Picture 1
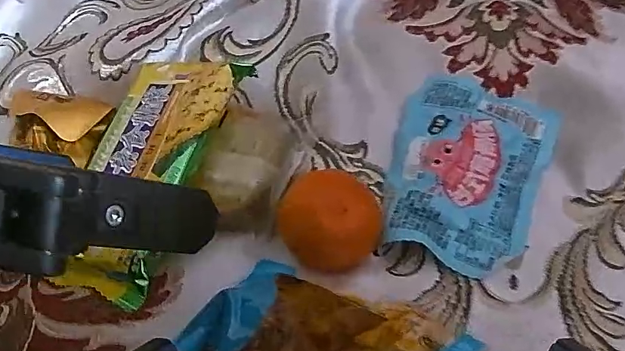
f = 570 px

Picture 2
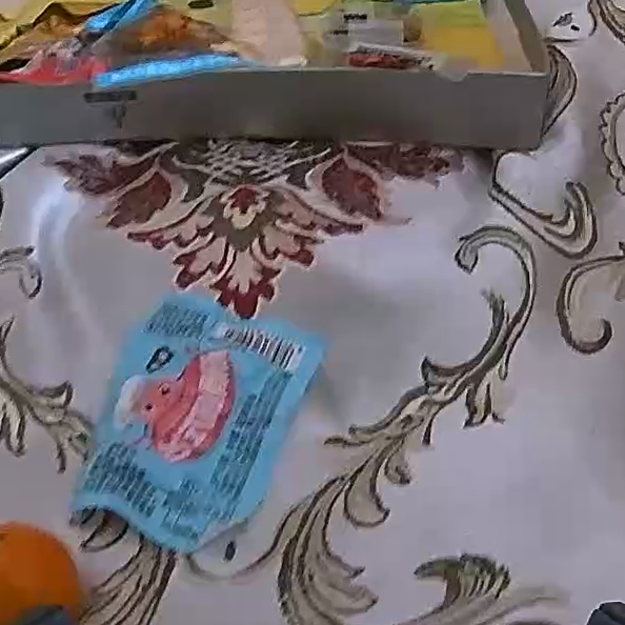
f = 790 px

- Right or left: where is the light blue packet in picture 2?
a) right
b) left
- b)
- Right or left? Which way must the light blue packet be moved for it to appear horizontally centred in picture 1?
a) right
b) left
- b)
